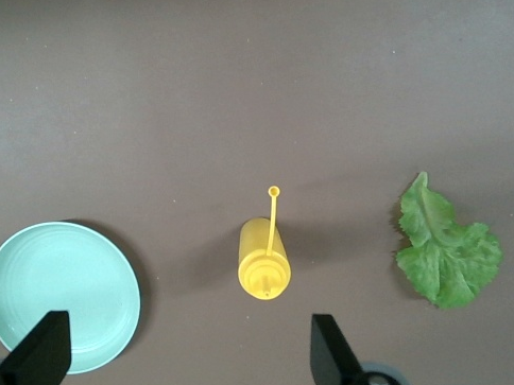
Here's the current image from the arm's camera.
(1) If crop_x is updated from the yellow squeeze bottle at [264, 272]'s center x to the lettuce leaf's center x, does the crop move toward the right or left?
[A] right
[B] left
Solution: [A] right
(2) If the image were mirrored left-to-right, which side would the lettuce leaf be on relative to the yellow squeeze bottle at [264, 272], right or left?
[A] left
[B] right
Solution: [A] left
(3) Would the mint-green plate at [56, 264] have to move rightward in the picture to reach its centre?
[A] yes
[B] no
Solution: [A] yes
